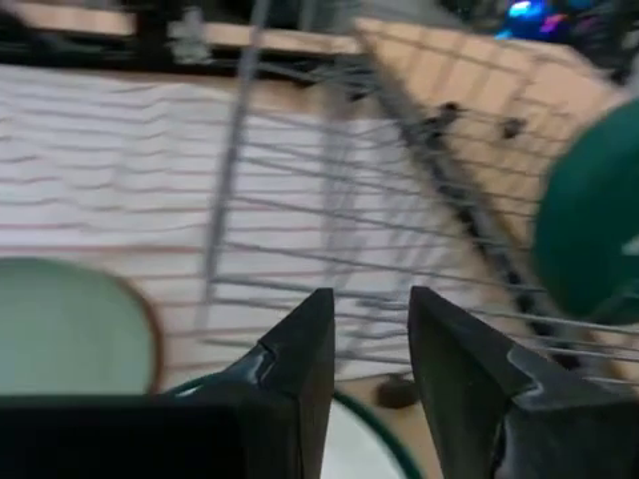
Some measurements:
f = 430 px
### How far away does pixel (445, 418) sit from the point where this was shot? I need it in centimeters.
Pixel (445, 418) sits about 8.4 centimeters away.

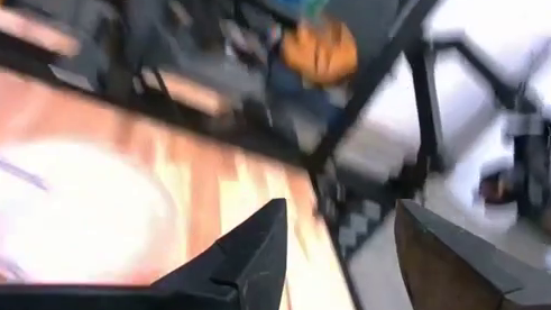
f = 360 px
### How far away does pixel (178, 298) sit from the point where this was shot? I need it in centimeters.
Pixel (178, 298) sits about 3.8 centimeters away.

